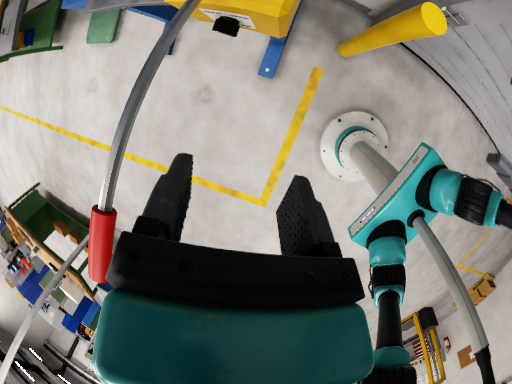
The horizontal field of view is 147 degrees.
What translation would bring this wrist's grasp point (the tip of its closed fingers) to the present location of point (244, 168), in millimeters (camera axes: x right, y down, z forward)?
(-78, -177, 1398)

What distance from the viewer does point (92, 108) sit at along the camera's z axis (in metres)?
1.357

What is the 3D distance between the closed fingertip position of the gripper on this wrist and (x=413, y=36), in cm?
70.2

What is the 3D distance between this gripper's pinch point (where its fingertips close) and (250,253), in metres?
0.068

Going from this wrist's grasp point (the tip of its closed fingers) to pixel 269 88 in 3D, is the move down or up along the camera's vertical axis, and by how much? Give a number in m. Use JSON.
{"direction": "up", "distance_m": 0.680}

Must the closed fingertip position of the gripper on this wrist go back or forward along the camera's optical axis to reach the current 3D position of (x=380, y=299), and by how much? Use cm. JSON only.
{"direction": "forward", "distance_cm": 35.2}

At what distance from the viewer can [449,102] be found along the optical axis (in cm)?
95.5

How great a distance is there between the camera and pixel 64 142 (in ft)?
5.219

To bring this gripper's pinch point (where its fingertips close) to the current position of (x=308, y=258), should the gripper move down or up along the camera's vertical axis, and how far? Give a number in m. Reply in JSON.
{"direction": "down", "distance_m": 0.029}

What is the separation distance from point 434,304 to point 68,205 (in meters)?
7.193

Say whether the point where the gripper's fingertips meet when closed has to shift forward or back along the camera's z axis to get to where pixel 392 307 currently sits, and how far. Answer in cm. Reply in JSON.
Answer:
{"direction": "forward", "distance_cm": 26.8}

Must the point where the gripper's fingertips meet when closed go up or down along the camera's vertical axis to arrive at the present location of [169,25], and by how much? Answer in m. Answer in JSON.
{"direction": "up", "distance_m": 0.145}

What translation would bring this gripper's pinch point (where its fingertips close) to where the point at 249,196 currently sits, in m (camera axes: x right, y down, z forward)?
(-0.043, 0.041, 1.527)

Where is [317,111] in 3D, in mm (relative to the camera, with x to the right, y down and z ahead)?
(416, -545, 1234)

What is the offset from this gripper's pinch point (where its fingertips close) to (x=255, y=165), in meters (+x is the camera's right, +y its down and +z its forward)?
(0.007, -0.197, 1.374)

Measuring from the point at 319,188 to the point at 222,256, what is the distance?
5.128 feet

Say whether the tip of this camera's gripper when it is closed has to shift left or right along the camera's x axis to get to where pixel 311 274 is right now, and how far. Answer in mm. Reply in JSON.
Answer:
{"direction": "right", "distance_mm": 31}

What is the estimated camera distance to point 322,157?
1355 millimetres

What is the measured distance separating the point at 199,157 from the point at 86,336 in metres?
12.436

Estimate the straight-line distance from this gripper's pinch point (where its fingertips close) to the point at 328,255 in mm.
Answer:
73
